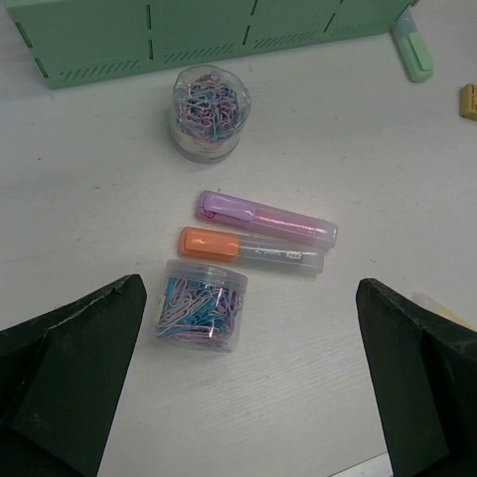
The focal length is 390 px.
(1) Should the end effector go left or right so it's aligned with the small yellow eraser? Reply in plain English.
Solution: I'm going with right.
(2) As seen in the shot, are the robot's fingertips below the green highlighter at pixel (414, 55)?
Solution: Yes.
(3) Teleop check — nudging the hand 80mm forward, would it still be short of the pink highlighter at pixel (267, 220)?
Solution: Yes
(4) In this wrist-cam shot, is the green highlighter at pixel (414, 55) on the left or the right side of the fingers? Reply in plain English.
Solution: Right!
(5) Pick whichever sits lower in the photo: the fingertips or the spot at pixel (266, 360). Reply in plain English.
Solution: The spot at pixel (266, 360) is lower in the photo.
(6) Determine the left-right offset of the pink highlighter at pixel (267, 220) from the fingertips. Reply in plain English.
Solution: Best guess: 8mm right.
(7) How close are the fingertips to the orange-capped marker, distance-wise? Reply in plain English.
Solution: Around 159mm, I'd say.
